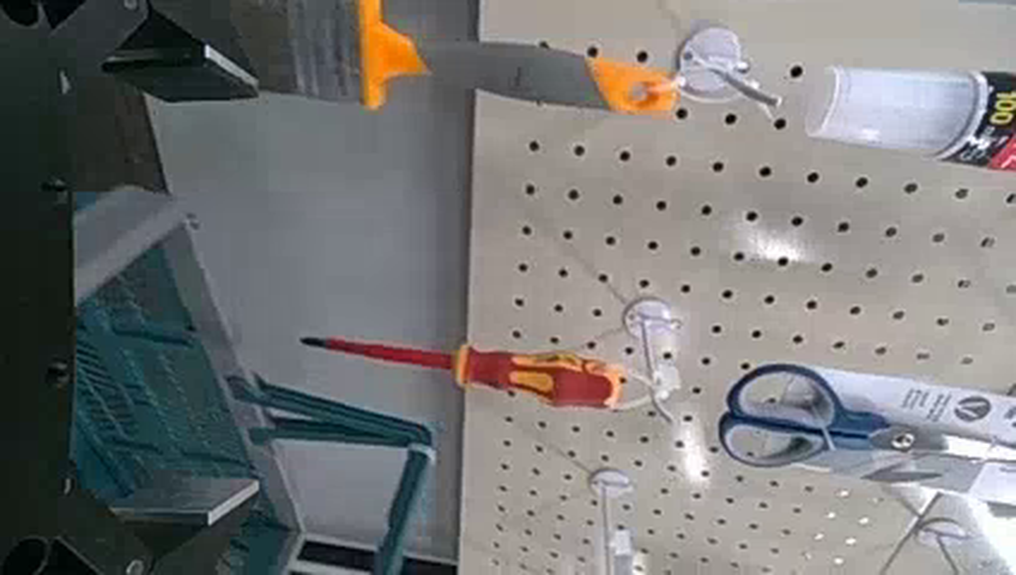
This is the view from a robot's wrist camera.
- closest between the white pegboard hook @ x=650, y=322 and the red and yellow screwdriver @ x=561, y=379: The red and yellow screwdriver
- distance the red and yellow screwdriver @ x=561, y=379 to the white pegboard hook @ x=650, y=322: 0.108 metres
